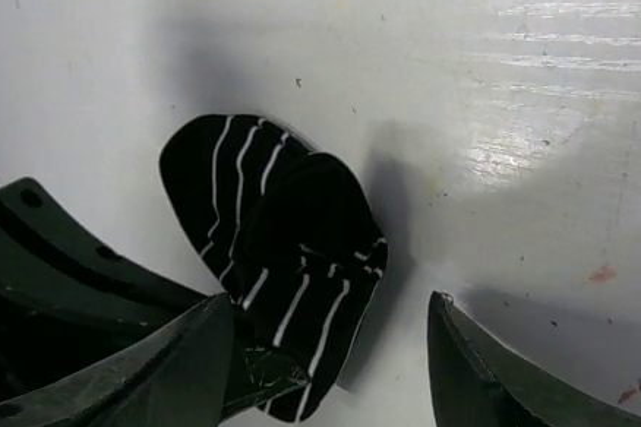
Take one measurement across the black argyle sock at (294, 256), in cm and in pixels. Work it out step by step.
Physical span: about 9.3 cm
Endpoints: (230, 118), (343, 363)
Span in pixels = sqrt((343 - 230)^2 + (363 - 118)^2) = 270 px
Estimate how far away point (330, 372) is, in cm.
18.2
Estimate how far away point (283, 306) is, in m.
0.179
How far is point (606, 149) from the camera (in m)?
0.112
